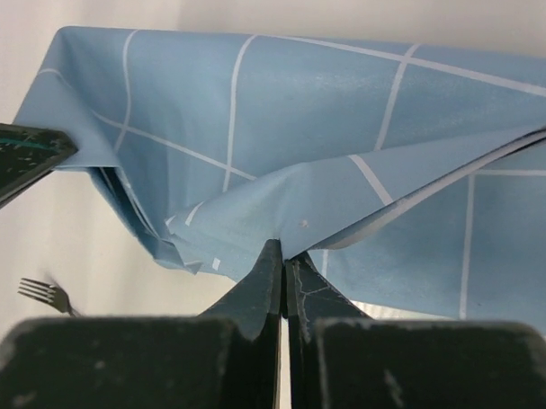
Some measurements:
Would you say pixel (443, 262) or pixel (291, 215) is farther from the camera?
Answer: Pixel (443, 262).
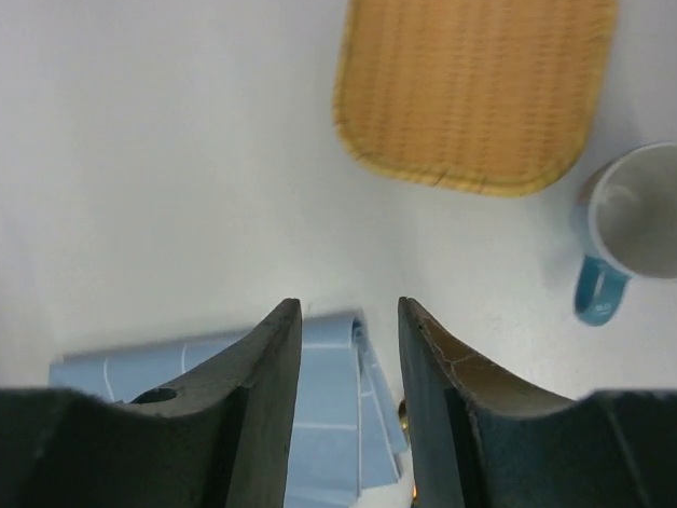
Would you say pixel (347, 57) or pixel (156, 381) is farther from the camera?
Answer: Pixel (156, 381).
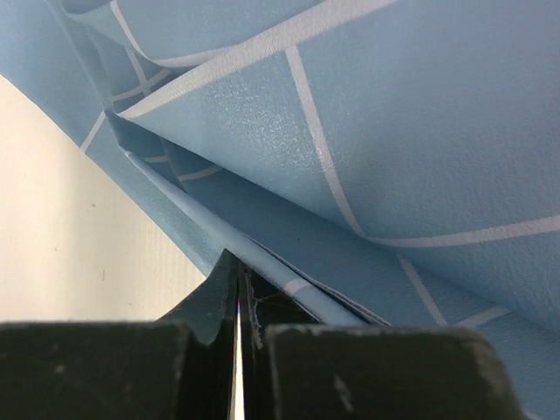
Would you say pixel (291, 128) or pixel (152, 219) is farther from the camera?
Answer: Pixel (152, 219).
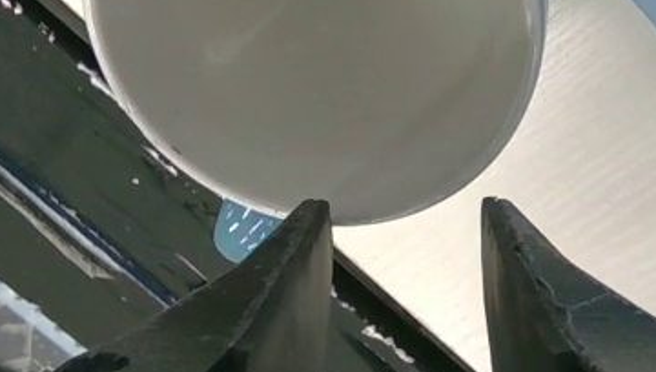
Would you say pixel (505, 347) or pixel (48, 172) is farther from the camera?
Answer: Pixel (48, 172).
